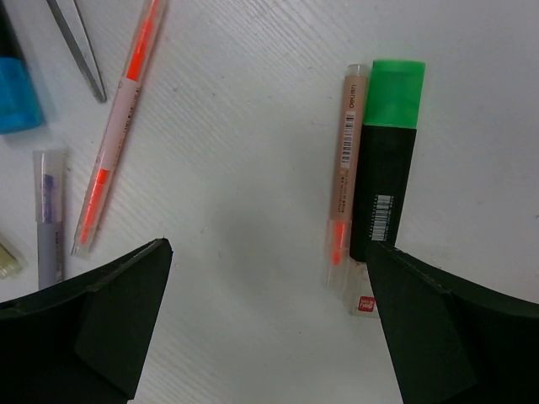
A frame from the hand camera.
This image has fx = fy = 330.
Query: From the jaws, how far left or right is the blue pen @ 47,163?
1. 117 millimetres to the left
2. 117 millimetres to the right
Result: 1
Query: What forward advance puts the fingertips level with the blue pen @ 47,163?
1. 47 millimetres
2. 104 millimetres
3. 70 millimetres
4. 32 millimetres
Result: 1
